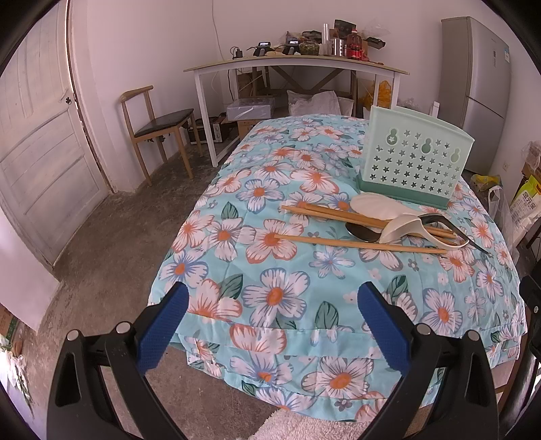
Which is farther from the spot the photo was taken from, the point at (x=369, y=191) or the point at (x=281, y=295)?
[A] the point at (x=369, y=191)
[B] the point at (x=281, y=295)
[A] the point at (x=369, y=191)
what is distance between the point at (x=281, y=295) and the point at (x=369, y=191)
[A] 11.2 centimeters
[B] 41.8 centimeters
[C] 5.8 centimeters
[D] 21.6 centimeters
[D] 21.6 centimeters
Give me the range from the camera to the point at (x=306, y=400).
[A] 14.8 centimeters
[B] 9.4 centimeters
[A] 14.8 centimeters
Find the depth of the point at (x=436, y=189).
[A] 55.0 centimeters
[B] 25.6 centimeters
[B] 25.6 centimeters
